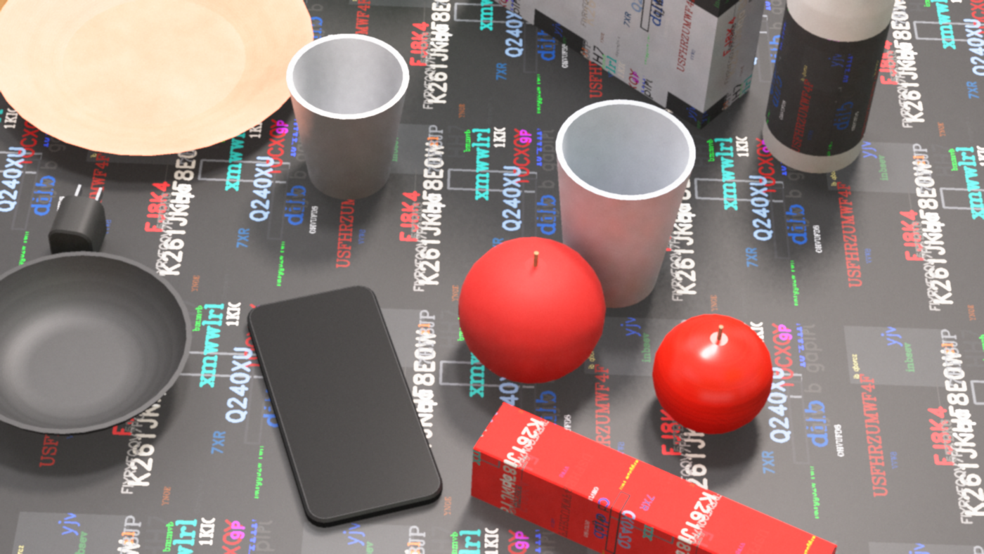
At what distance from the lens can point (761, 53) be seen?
4.792ft

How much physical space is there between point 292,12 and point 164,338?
27.6cm

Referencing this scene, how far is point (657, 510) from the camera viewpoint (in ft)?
3.817

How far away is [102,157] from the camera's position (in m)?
1.376

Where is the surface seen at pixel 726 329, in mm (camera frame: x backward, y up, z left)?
(-1224, -29, -128)

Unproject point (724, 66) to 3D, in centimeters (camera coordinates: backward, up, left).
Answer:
(-138.6, 13.1, -14.5)

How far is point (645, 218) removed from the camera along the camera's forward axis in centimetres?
124.2

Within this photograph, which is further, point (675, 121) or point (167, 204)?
point (167, 204)

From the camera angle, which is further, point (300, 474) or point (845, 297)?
point (845, 297)

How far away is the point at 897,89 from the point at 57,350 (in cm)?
56.1

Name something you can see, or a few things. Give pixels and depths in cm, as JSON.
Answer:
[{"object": "bowl", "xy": [87, 342], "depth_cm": 127.4}]

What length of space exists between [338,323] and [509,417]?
0.456ft

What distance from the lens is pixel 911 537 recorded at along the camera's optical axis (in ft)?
3.976

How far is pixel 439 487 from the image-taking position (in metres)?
1.212

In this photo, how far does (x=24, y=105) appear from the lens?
1376 millimetres

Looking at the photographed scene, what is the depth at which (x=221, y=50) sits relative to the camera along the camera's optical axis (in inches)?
56.55

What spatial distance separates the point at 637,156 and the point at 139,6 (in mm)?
370
